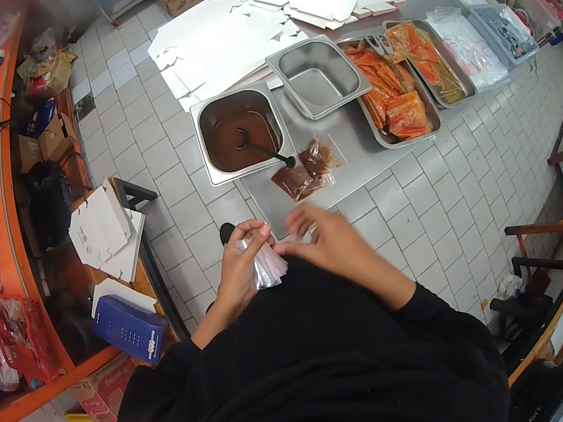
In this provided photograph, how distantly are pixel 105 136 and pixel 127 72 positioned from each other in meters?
0.52

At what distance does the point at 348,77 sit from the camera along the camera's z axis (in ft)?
1.69

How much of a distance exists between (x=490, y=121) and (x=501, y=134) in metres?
0.15

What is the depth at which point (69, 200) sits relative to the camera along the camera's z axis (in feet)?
3.50

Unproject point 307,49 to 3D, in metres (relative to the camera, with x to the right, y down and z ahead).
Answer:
(0.065, -0.368, 0.502)

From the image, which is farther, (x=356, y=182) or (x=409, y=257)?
(x=409, y=257)

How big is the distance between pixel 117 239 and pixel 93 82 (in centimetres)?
149.9

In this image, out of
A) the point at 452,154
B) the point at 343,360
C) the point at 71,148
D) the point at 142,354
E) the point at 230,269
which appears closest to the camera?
the point at 343,360

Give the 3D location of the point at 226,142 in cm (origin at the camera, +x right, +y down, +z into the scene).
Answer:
(-11.7, -14.6, 52.9)

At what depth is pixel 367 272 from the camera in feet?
1.04

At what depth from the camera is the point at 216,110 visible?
527 millimetres

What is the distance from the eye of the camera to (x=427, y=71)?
1.868ft

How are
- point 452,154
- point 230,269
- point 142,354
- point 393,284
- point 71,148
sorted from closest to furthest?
point 393,284, point 230,269, point 142,354, point 71,148, point 452,154

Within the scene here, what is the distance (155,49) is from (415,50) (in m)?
0.76

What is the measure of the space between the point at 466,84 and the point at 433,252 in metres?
1.10

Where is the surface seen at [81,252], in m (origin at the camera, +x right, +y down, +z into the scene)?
(-0.879, 0.193, 0.873)

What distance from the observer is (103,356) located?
776 millimetres

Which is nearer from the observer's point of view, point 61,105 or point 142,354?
point 142,354

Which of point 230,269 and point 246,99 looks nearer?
point 230,269

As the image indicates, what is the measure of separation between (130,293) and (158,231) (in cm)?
53.7

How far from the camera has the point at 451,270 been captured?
1.37 meters

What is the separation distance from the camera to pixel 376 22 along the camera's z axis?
1.964ft

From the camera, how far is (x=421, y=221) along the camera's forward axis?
1391 millimetres
